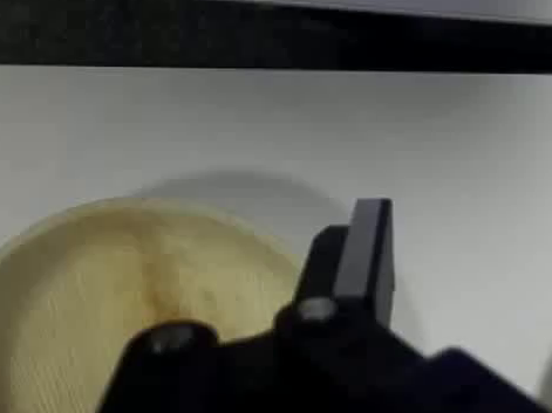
the spot at pixel <417, 274> ↔ the darker-grained plate at <122, 286> distance: 17.3 cm.
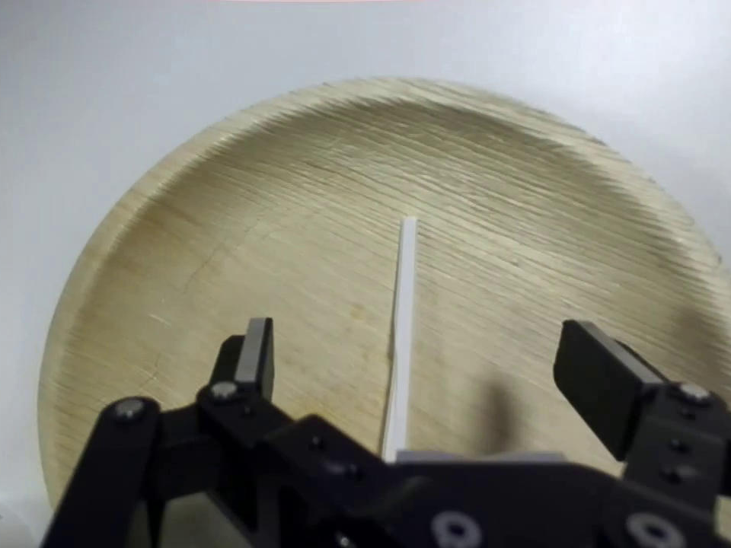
the spot at pixel <280, 378> ↔ the white spoon at <403, 342> distance: 5.0 cm.
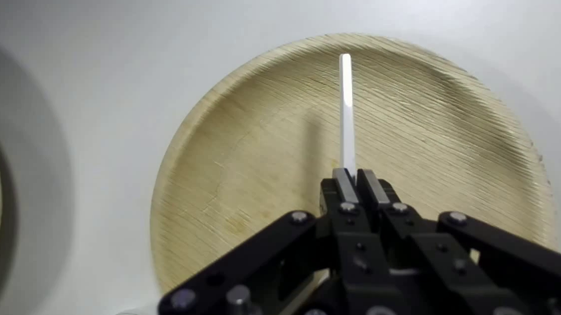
the white plastic spoon at <346, 111> ↔ the spot at pixel <468, 292> distance: 11.7 cm.
